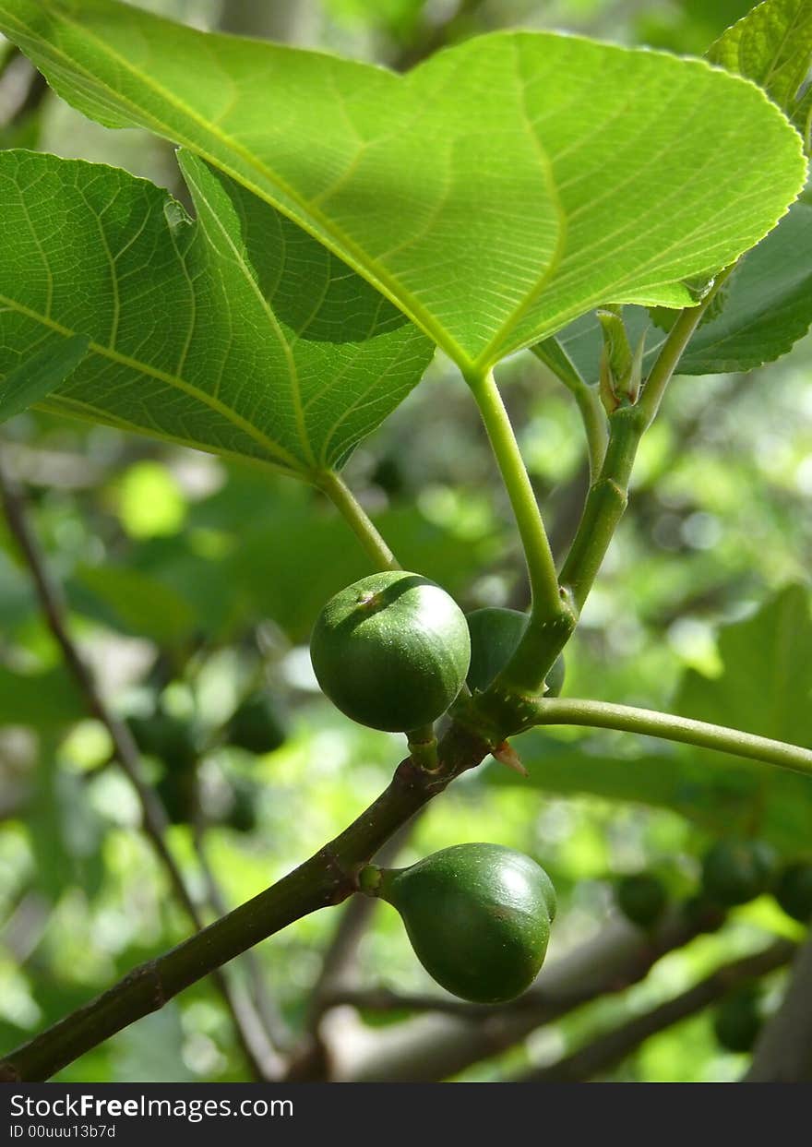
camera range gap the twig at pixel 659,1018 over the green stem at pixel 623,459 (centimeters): 25.6
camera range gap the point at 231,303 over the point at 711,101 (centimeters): 5.7
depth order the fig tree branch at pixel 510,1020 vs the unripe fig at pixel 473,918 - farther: fig tree branch
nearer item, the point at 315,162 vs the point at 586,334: point at 315,162
